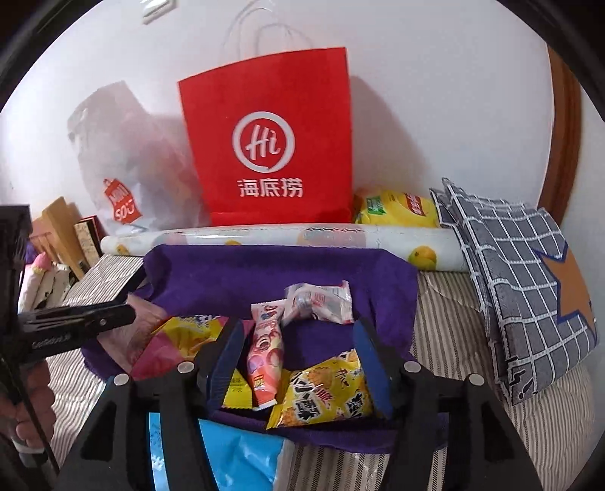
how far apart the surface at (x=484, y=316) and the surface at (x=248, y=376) Measured in 3D, the distance from the surface at (x=484, y=316) to the surface at (x=248, y=376) is 0.243 m.
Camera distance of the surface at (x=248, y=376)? Relative to the camera, the surface at (x=248, y=376) sits at a depth of 0.165 m.
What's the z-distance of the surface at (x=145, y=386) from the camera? Along the camera's viewing axis, the surface at (x=145, y=386) is 0.063 m out.
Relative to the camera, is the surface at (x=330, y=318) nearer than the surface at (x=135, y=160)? Yep.
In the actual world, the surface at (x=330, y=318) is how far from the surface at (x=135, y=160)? The actual distance between the surface at (x=330, y=318) and the surface at (x=135, y=160) is close to 0.356 m.
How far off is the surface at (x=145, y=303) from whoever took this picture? From where the picture was taken, the surface at (x=145, y=303) is about 0.201 m away.
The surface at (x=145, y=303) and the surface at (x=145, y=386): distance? The distance of the surface at (x=145, y=303) from the surface at (x=145, y=386) is about 0.172 m.
